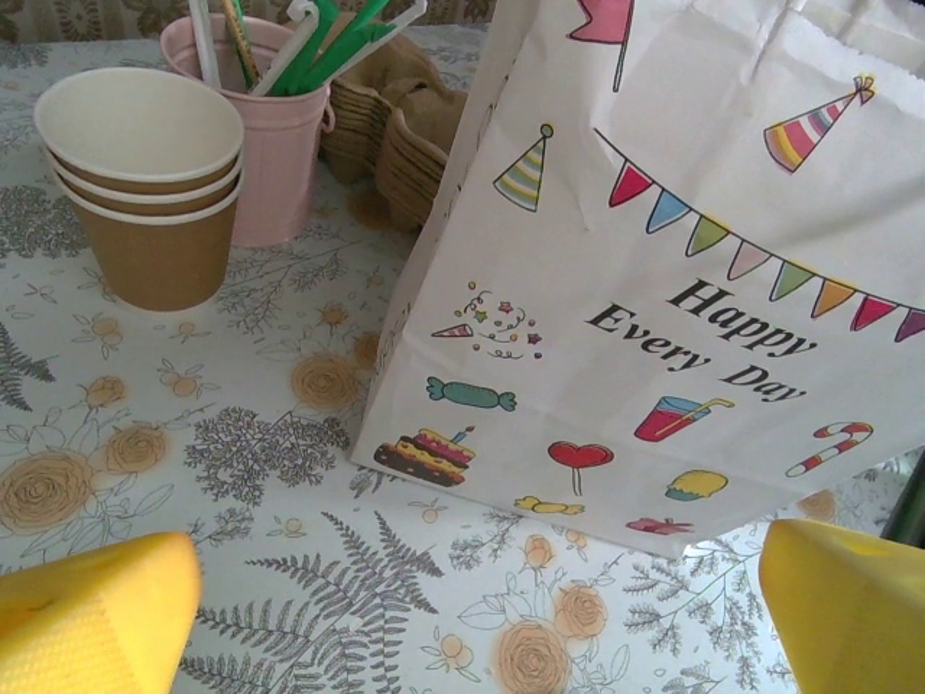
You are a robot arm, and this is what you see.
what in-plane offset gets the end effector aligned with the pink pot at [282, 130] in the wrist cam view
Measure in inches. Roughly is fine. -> 4 in to the left, 2 in up
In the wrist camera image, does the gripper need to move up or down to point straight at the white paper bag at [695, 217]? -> up
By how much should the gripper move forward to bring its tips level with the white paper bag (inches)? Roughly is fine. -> 4 in
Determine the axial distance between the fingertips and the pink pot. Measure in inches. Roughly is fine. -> 11 in
